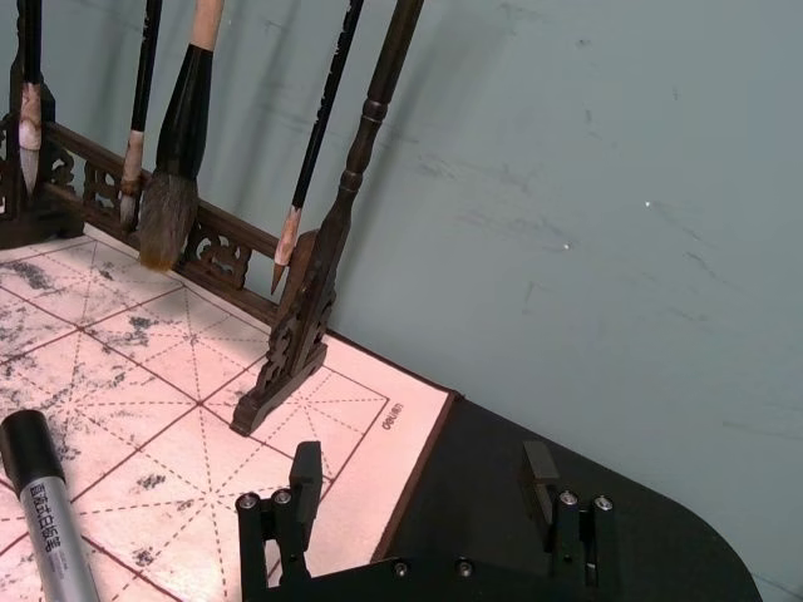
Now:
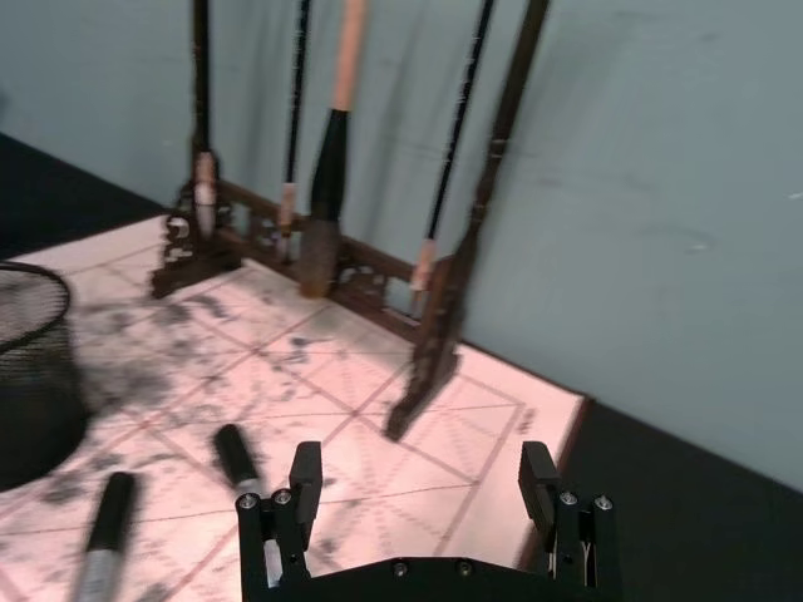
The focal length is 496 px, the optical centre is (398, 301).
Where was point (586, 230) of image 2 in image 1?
[461, 222]
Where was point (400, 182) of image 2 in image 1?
[273, 155]
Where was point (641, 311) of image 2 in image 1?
[509, 308]
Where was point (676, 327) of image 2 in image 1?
[541, 326]
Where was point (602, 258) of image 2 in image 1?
[475, 252]
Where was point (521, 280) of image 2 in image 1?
[395, 270]
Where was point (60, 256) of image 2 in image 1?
out of view
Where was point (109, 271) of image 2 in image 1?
out of view
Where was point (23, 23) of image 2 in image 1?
out of view
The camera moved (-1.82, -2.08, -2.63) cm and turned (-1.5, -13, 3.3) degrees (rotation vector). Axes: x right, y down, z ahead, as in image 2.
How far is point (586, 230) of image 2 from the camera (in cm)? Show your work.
Match in image 1: (461, 222)
Lens distortion: small
With the camera's turn undone = (461, 222) rotated by (1.5, 13, -3.3) degrees = (576, 197)
Parallax in y = 197 - 230 = -33 px
Pixels from centre = 197 - 301 = -104 px
Depth = (focal length * move down - pixels from centre * move ahead) / parallax = (496 * (-2.08) - (-104) * (-2.63)) / (-33) = (-1031.68 - 273.52) / (-33) = -1305.2 / (-33) = 39.6 cm
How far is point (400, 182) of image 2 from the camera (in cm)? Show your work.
Match in image 1: (273, 155)
Lens distortion: small
With the camera's turn undone = (273, 155) rotated by (1.5, 13, -3.3) degrees = (379, 150)
Parallax in y = 150 - 182 = -32 px
Pixels from centre = 150 - 301 = -151 px
Depth = (focal length * move down - pixels from centre * move ahead) / parallax = (496 * (-2.08) - (-151) * (-2.63)) / (-32) = (-1031.68 - 397.13) / (-32) = -1428.81 / (-32) = 44.7 cm
